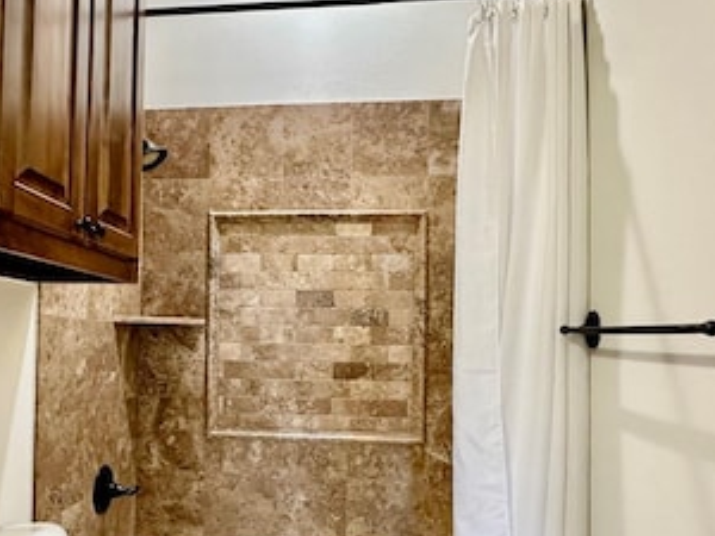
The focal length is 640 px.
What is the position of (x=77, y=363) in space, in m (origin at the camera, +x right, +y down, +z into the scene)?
(-0.93, 0.32, 1.99)

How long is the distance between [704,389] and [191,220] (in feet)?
6.59

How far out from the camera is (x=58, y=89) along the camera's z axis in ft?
3.92

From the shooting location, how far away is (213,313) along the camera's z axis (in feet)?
8.58

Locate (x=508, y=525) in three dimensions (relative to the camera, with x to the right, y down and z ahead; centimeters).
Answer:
(39, 69, 171)

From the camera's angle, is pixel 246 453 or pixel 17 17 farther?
pixel 246 453

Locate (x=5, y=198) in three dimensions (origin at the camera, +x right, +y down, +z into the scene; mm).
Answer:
(-567, -108, 980)

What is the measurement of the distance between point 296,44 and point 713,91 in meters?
1.88

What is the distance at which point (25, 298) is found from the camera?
1.66 m

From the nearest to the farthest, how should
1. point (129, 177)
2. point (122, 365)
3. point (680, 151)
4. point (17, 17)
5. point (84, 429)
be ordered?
point (17, 17) < point (680, 151) < point (129, 177) < point (84, 429) < point (122, 365)

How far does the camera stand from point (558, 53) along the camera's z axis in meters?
1.82

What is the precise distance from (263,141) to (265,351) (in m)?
0.86

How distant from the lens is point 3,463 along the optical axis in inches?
59.8

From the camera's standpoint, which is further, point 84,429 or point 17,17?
point 84,429

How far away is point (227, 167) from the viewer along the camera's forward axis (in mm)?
2669

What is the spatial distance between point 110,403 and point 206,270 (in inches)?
26.5

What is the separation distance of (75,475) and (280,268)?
113 cm

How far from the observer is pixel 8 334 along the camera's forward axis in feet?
5.13

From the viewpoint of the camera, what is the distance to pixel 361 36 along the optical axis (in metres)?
2.73

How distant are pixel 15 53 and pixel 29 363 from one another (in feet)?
3.15

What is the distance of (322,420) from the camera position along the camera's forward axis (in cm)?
256

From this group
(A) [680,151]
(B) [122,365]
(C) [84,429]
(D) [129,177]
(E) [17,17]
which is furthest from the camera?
(B) [122,365]

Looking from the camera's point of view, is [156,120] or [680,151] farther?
[156,120]
